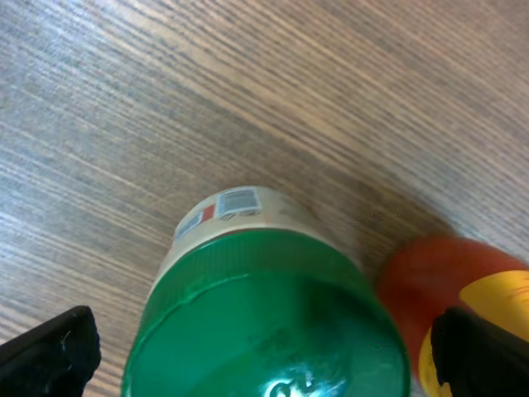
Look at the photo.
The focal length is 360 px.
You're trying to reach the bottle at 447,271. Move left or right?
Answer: Confirmed: right.
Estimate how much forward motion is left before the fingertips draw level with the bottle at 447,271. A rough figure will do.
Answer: Estimated 0.04 meters.
